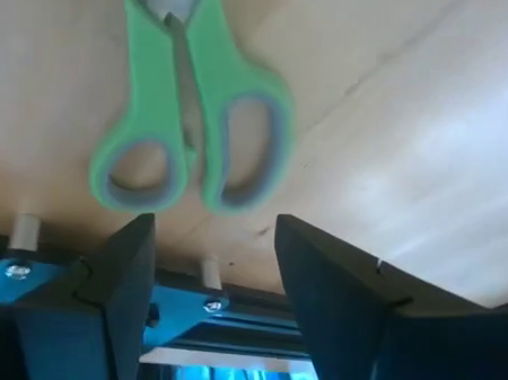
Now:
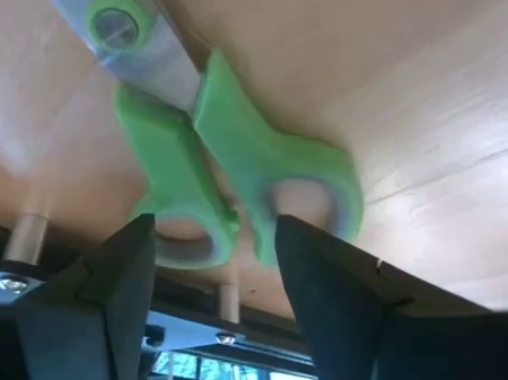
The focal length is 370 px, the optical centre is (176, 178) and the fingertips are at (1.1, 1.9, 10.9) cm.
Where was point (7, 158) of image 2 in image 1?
[3, 161]
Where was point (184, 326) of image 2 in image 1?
[175, 298]
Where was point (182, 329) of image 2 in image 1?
[173, 303]
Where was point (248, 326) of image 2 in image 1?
[232, 298]
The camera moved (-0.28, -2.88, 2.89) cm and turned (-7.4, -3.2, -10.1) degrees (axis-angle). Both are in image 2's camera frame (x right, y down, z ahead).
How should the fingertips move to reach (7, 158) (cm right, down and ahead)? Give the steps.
Match in image 1: (3, 161)
Lens distortion: small
With the camera's turn undone = (3, 161) rotated by (7.4, 3.2, 10.1) degrees = (34, 85)
Shift in y = 85 - 158 = -73 px
Pixels from centre = 85 - 178 = -93 px
Depth = (focal length × move down - pixels from centre × move ahead) / shift = (370 × (-2.88) - (-93) × 2.89) / (-73) = (-1065.6 - (-268.77)) / (-73) = -796.83 / (-73) = 10.9 cm
Right of the camera = (x - centre x) × depth / focal length = (7 - 176) × 10.9 / 370 = -5.0 cm
Down from the camera = (y - centre y) × depth / focal length = (158 - 178) × 10.9 / 370 = -0.6 cm
From the fingertips = (right, down, depth) - fingertips = (-5.0, -0.6, 10.9) - (1.1, 1.9, 10.9) = (-6.1, -2.5, 0.0) cm
Between the fingers? no
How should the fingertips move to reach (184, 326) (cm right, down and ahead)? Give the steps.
Match in image 1: (175, 298)
Lens distortion: small
With the camera's turn undone = (175, 298) rotated by (7.4, 3.2, 10.1) degrees = (179, 247)
Shift in y = 247 - 326 = -79 px
Pixels from centre = 247 - 178 = 69 px
Depth = (focal length × move down - pixels from centre × move ahead) / shift = (370 × (-2.88) - 69 × 2.89) / (-79) = (-1065.6 - 199.41) / (-79) = -1265.01 / (-79) = 16.0 cm
Right of the camera = (x - centre x) × depth / focal length = (184 - 176) × 16.0 / 370 = 0.3 cm
Down from the camera = (y - centre y) × depth / focal length = (326 - 178) × 16.0 / 370 = 6.4 cm
From the fingertips = (right, down, depth) - fingertips = (0.3, 6.4, 16.0) - (1.1, 1.9, 10.9) = (-0.8, 4.5, 5.1) cm
Between the fingers? no
